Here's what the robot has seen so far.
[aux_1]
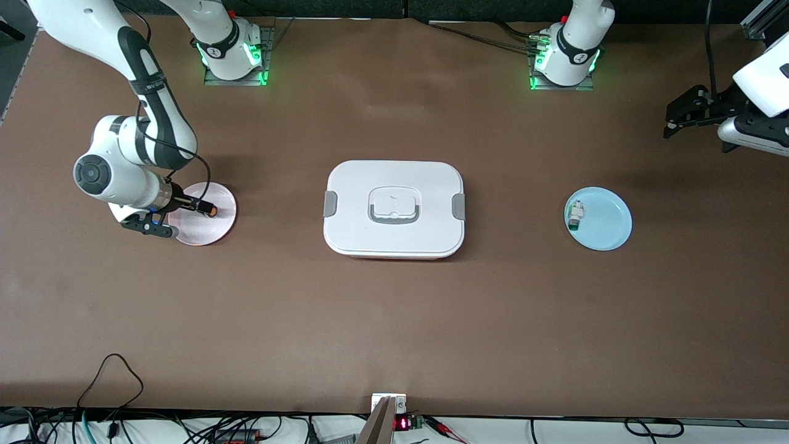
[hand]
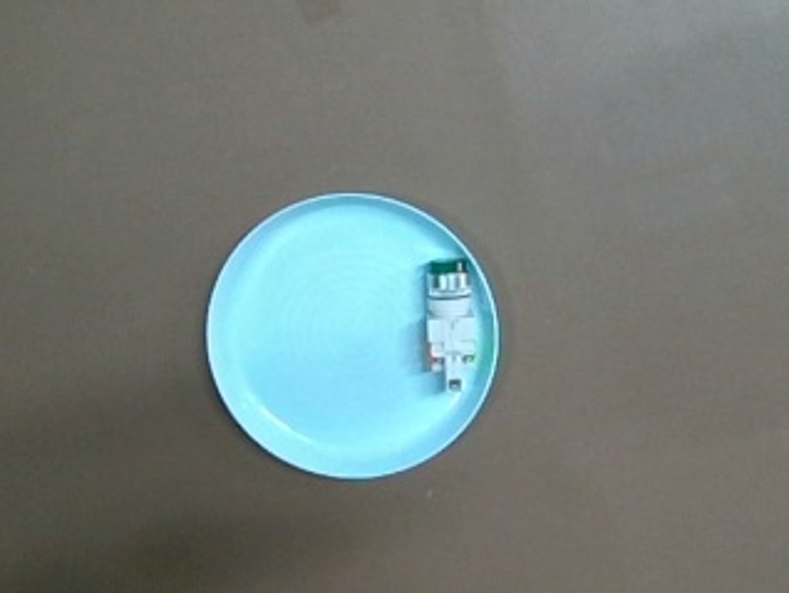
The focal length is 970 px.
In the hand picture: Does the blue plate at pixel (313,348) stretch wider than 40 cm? nope
